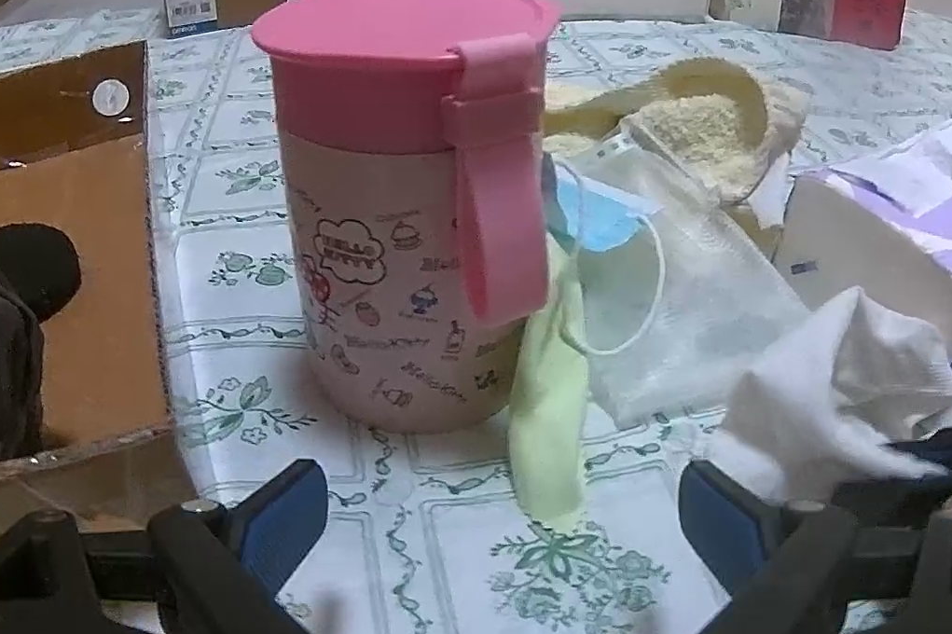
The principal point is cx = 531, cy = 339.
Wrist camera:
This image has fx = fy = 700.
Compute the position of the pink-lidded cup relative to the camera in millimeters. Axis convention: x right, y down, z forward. -24, -52, 163
